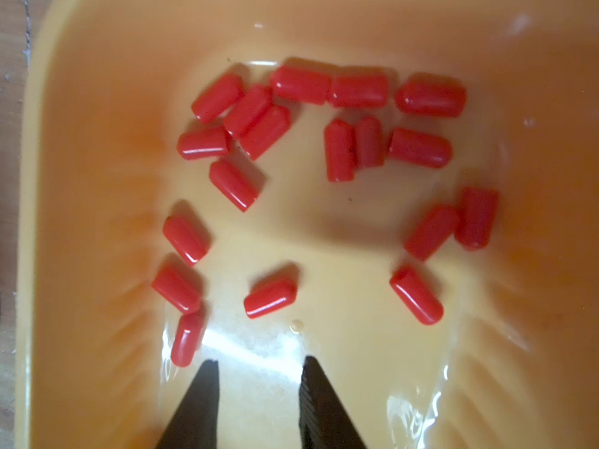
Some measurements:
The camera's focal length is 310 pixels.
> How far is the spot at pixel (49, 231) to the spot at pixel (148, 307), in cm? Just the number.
6.9
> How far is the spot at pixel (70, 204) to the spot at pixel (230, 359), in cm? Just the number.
10.1
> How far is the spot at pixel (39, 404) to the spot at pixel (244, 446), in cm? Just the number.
10.3
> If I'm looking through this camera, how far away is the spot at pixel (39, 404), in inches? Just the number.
3.7
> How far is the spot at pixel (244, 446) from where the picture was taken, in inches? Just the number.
6.4
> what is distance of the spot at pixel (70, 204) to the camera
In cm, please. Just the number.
9.0
